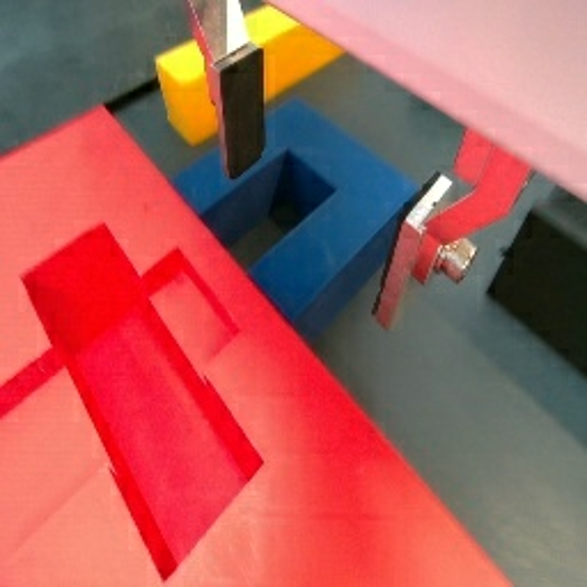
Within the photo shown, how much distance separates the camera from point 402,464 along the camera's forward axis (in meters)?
0.104

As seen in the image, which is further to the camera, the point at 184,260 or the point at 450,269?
the point at 184,260

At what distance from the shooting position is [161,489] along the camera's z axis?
0.143 metres

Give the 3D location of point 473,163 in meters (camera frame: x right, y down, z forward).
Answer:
(0.052, -0.027, 0.098)

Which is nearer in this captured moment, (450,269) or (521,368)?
(450,269)

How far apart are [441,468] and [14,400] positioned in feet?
0.546

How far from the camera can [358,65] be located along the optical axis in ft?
1.057

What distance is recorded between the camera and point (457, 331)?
19.0cm

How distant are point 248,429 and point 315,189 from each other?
131 mm

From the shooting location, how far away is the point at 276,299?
0.161 metres

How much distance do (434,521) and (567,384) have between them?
0.127 meters

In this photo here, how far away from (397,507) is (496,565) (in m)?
0.074

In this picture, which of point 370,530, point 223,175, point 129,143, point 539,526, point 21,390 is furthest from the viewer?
point 223,175

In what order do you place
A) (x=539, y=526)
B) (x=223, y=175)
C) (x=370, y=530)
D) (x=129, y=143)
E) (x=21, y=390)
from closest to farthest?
(x=370, y=530)
(x=21, y=390)
(x=539, y=526)
(x=129, y=143)
(x=223, y=175)

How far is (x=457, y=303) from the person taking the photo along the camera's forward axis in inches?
7.80

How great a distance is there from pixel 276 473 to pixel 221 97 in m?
0.114

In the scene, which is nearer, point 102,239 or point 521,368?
point 102,239

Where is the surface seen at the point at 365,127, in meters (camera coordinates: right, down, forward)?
(0.061, -0.098, 0.277)

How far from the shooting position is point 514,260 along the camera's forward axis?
0.590 ft

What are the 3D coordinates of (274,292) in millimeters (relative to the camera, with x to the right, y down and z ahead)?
(-6, -1, 163)

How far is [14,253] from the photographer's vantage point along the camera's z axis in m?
0.141

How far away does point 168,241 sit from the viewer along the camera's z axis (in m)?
0.144

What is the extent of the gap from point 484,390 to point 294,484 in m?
0.119
